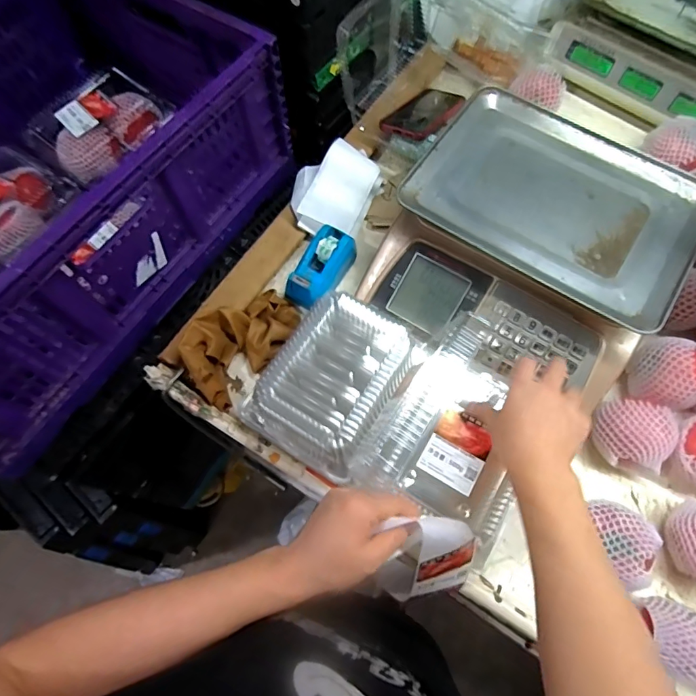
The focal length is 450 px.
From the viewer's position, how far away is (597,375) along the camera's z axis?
1.711ft

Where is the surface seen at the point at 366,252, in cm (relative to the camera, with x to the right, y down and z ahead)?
(2.7, -13.8, 65.6)

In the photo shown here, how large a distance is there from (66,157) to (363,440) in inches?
23.86

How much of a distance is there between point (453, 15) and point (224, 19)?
0.396 m

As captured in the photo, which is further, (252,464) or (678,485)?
(252,464)

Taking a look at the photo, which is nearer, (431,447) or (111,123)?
(431,447)

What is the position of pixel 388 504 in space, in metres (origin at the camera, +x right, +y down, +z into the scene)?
(0.034, 0.130, 0.376)

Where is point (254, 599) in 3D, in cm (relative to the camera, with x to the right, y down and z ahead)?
(-7.3, 19.7, 35.5)

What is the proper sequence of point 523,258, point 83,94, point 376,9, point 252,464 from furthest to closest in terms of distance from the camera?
point 252,464
point 83,94
point 376,9
point 523,258

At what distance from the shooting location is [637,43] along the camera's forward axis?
26.64 inches

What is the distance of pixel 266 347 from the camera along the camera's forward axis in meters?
0.569

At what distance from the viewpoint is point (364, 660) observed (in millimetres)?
402

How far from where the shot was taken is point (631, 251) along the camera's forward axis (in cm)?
52.4

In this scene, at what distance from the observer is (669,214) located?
0.539 m

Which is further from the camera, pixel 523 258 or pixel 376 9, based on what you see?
pixel 376 9

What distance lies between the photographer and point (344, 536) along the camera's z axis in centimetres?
36.6

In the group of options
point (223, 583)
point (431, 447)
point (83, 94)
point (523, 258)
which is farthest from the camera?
point (83, 94)

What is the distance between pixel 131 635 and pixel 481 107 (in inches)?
26.49

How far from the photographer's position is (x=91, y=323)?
55.4 cm

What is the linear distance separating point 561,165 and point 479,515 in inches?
17.07

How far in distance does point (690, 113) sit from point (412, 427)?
0.637 metres

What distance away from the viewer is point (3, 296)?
0.422 metres

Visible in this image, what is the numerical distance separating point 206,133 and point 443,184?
0.967ft
